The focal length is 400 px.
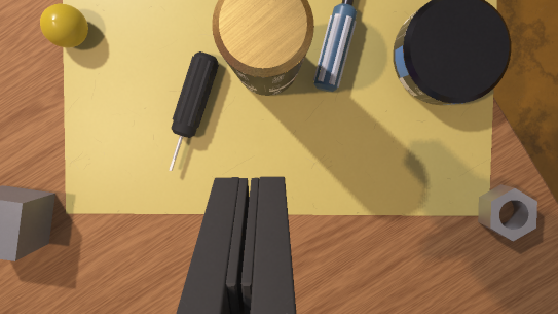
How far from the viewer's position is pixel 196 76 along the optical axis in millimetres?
313

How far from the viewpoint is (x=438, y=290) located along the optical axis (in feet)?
1.152

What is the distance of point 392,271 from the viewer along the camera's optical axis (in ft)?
1.146

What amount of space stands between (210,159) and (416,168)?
7.02 inches

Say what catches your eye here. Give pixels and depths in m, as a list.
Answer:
- nut (518, 218): 0.337 m
- screwdriver (193, 98): 0.314 m
- block (4, 222): 0.297 m
- ball (64, 26): 0.298 m
- can (263, 31): 0.200 m

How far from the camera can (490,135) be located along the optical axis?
0.340 meters

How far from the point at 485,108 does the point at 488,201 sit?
79 mm

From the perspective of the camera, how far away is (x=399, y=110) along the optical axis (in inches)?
13.30

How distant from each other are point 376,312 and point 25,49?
374 mm

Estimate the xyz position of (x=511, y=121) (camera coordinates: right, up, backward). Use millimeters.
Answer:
(653, 98, -1101)

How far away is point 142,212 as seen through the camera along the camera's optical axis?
13.45 inches

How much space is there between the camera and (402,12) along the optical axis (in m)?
0.331

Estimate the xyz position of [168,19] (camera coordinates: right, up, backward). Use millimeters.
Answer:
(-93, 115, -329)

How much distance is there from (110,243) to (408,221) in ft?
0.848

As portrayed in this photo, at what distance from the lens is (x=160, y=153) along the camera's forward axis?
1.109 feet
